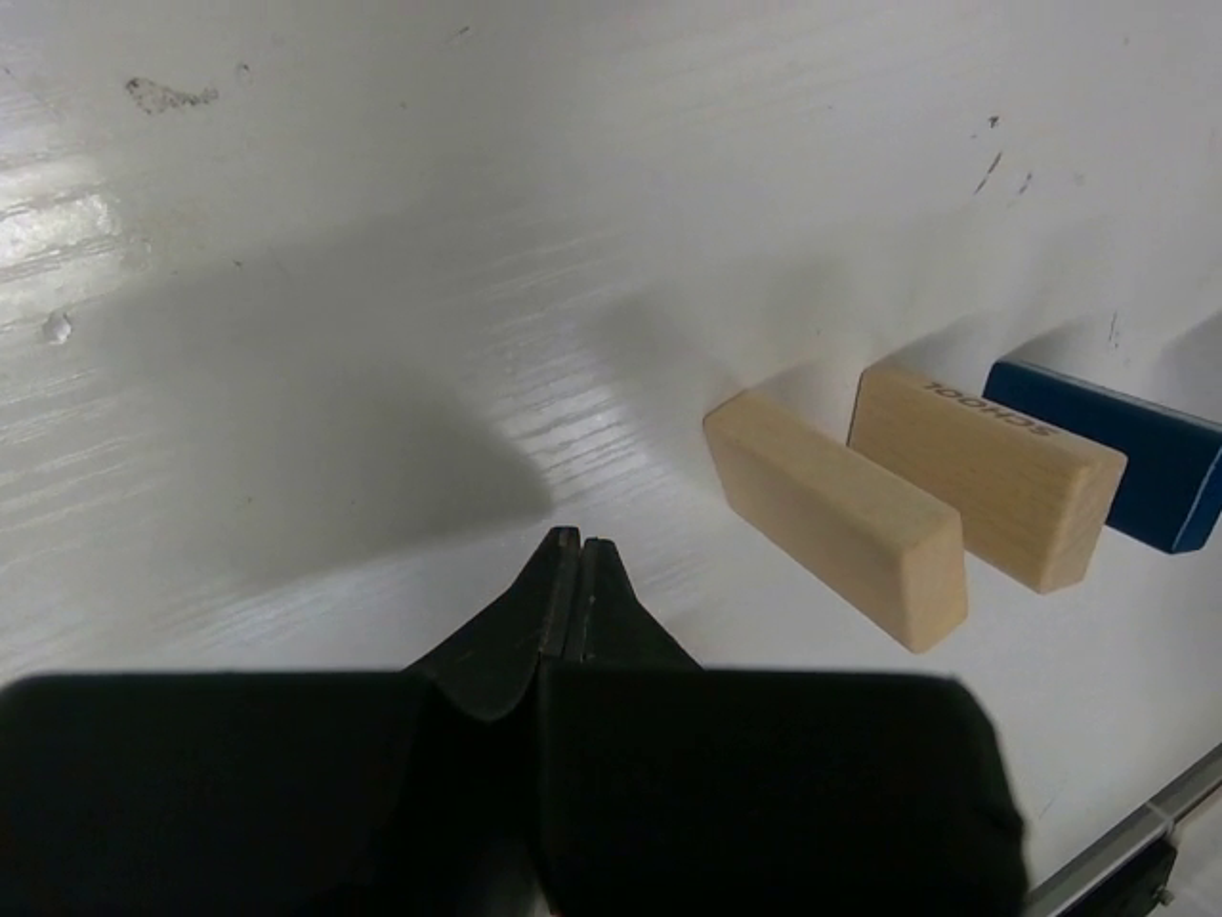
Trimming the picture from its left side, which would disappear sooner: the pale wood block at (884, 543) or the blue block at (1169, 497)?
the pale wood block
If the box drawn around the pale wood block at (884, 543) is expanded until it covers the blue block at (1169, 497) too, which vertical edge of the box stays where it was, the right or left one?
left
